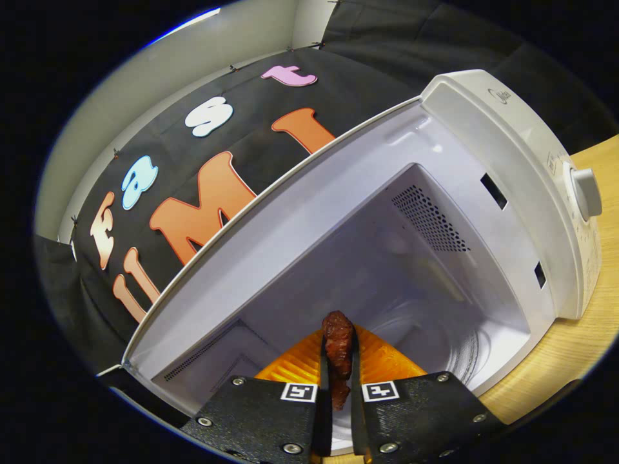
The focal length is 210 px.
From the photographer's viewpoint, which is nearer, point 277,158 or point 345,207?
point 345,207

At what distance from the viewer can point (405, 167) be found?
0.272 ft

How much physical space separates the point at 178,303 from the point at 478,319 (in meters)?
0.241

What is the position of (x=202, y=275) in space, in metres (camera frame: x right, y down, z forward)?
(-0.049, 0.022, 0.083)

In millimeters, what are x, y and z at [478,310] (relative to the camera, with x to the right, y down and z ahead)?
(154, 85, 128)

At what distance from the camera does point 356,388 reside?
0.059 meters

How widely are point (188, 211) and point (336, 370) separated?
63.1 cm

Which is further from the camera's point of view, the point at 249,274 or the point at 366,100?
the point at 366,100

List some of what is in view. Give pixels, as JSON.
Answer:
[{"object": "white microwave", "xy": [503, 148]}, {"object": "control knob", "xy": [587, 193]}]

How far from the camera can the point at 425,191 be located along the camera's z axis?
94 mm

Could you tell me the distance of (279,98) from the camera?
608mm

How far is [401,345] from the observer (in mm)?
205

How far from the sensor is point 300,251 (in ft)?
0.271

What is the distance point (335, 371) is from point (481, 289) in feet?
0.398

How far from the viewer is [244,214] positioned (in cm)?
8.4

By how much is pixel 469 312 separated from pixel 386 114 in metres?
0.212

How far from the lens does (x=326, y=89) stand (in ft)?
1.989

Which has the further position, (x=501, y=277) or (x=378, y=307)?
(x=378, y=307)
